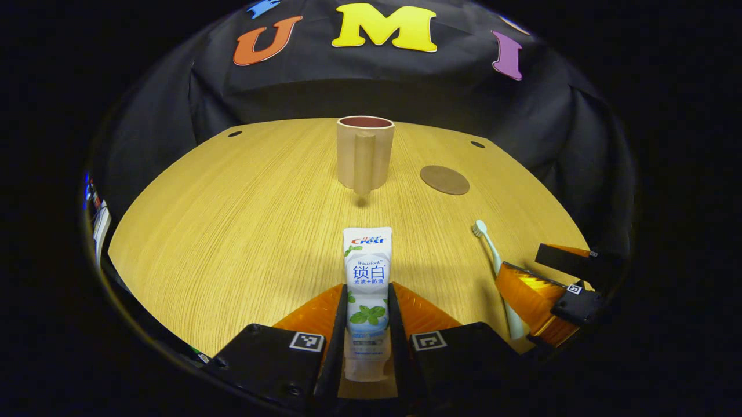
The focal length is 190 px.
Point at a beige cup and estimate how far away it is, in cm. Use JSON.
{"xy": [351, 131], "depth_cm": 19.4}
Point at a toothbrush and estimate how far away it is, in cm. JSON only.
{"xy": [480, 227], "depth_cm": 20.4}
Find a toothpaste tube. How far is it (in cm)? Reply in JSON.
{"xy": [367, 242], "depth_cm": 14.0}
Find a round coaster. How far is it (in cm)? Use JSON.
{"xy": [439, 177], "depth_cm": 29.7}
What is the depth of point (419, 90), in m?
0.48
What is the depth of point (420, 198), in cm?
25.4
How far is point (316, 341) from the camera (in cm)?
6.2
